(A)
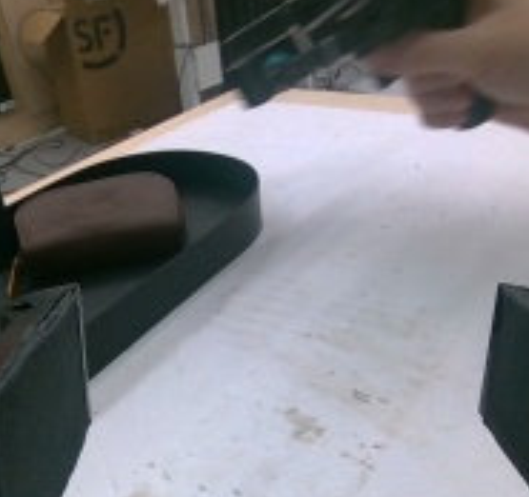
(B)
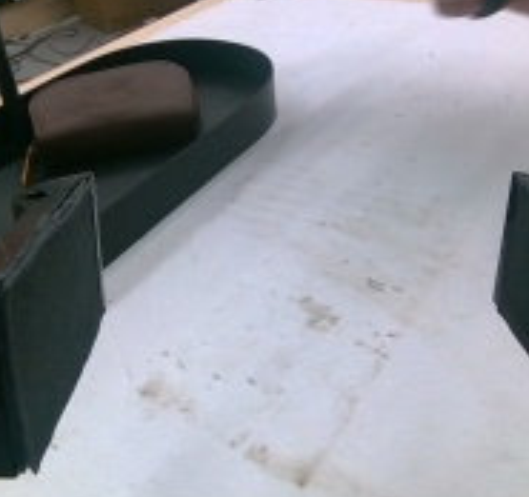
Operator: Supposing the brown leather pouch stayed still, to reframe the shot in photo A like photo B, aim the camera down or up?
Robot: Down.
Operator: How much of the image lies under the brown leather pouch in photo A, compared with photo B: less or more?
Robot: Less.
